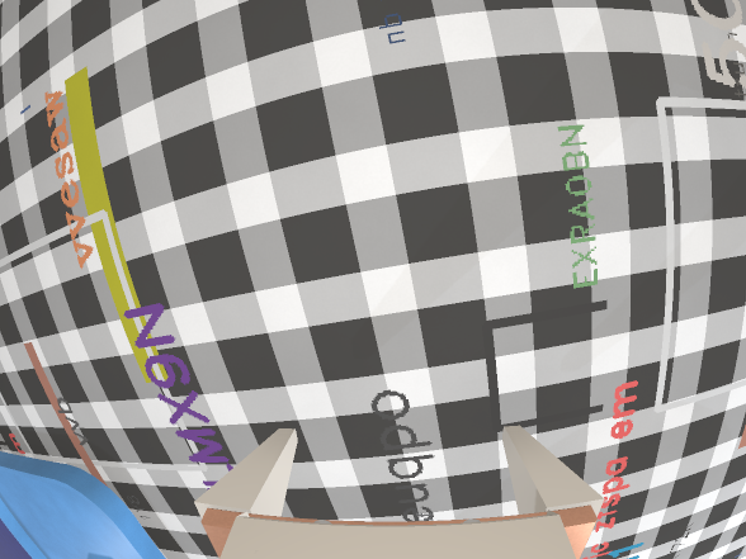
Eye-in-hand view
Which way, up or down in its own camera frame, should the end effector shift to point directly at the tray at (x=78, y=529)?
Answer: down
Before approaching the surface at (x=218, y=104), how far must I move horizontally and vertically to be lined up? Give it in cm. A rough figure will do.
Answer: left by 6 centimeters and up by 11 centimeters
Is the surface at (x=263, y=143) within 5 centimeters of the gripper's line of approach?
Answer: no
